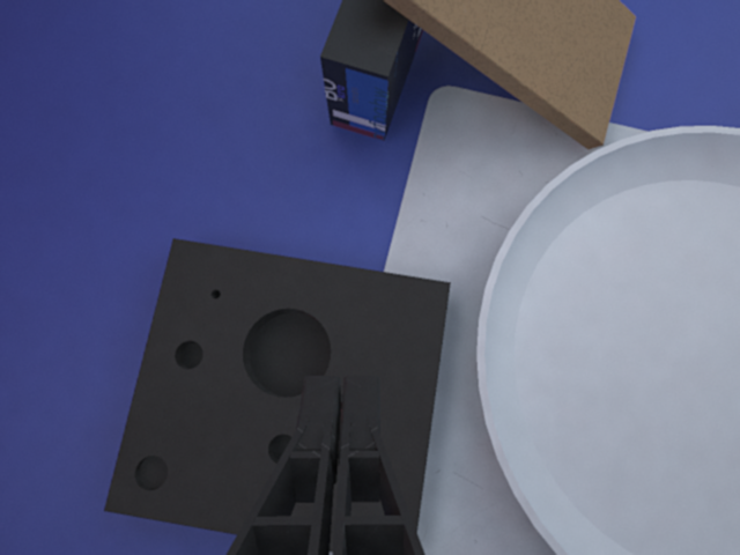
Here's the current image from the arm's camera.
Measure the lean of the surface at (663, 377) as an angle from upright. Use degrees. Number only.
90
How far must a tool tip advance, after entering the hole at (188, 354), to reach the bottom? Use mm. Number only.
9
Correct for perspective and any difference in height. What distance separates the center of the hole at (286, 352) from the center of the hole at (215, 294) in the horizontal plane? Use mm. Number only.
43
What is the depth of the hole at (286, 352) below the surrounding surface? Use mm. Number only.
15
